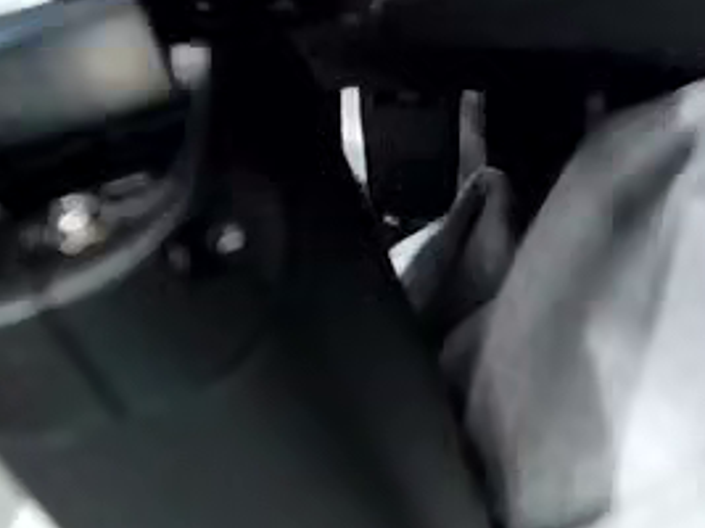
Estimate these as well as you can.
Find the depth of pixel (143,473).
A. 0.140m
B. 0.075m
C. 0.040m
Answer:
B
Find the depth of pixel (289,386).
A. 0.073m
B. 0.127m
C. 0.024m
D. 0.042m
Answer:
A
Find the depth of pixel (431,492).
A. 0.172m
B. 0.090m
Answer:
B
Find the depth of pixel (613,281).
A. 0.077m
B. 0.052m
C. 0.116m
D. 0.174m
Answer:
C
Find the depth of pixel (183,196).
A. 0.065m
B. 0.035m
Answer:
A
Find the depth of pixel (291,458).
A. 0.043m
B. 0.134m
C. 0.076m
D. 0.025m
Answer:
C
